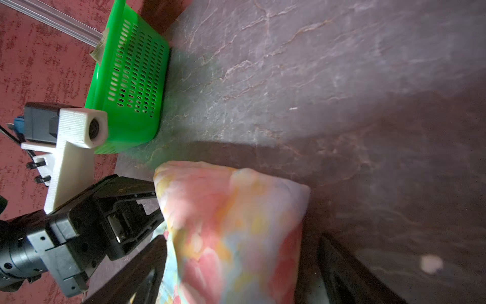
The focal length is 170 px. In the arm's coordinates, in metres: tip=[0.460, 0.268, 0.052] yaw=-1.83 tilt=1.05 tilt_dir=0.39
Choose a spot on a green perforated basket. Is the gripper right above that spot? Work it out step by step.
Green perforated basket: at (127, 82)
Spot straight below the gripper: (238, 245)
Gap right in the picture ≈ -0.208 m
Gap up in the picture ≈ 0.189 m
Picture right, in the arm's axes = (cos(yaw), sin(yaw)) = (cos(-1.83), sin(-1.83)) = (-0.256, -0.967)
Picture up, in the arm's axes = (-sin(yaw), cos(yaw)) = (0.967, -0.256)
Move = gap right × picture right + gap up × picture up = -0.208 × (-0.256, -0.967) + 0.189 × (0.967, -0.256) = (0.236, 0.153) m
New position = tip + move = (0.460, 0.268) + (0.236, 0.153) = (0.696, 0.421) m
Length of the move = √(0.236² + 0.153²) = 0.281 m
Lined up (within 0.02 m)? 0.281 ≥ 0.02, so no
